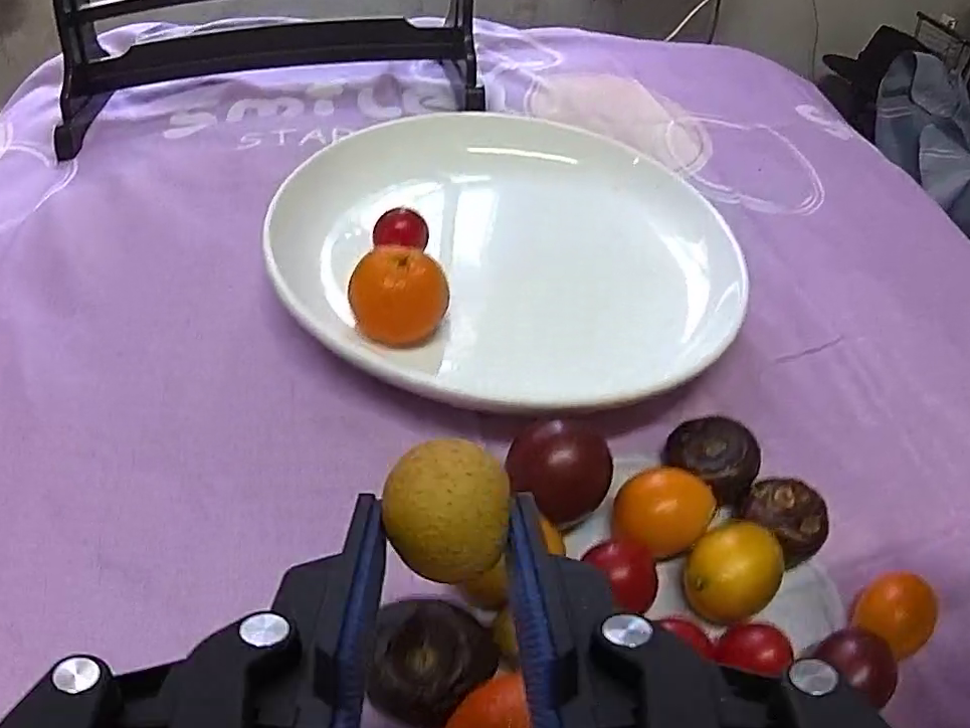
In the camera image, the red cherry tomato @ <632, 578> is present on which side of the orange @ <398, 293>: right or left? Right
Which half of the photo, right or left, would you crop off to keep the red cherry tomato @ <632, 578>? Left
Suppose you skip the dark round fruit @ <437, 656> except when it is nearer the camera than the orange @ <398, 293>. Do you skip the dark round fruit @ <437, 656>? No
Using screen coordinates where y increases downward, is the dy needed to move a cursor from the red cherry tomato @ <632, 578> to the orange @ <398, 293> positive or negative? Negative
If a second camera were placed far out along the first camera's view direction, facing back at it, which object would it see as closer, the orange @ <398, 293> or the dark round fruit @ <437, 656>? The orange
